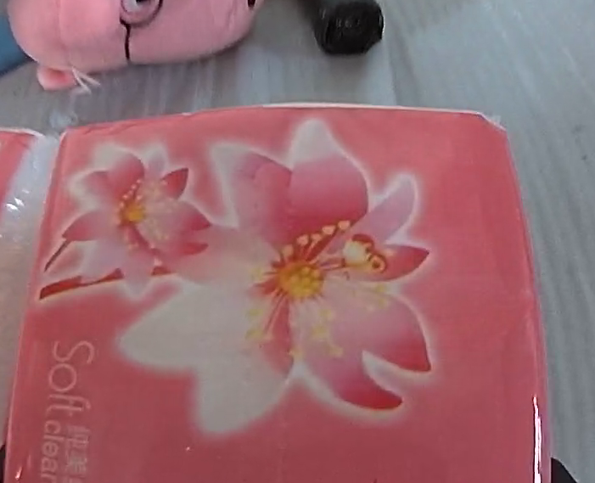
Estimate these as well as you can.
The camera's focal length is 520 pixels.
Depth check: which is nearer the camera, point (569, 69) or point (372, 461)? I'd say point (372, 461).
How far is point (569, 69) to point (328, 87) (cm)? Around 13.4 centimetres.
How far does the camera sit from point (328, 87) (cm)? It's roughly 23.9 centimetres from the lens.
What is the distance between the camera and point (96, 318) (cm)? 8.3 centimetres from the camera.
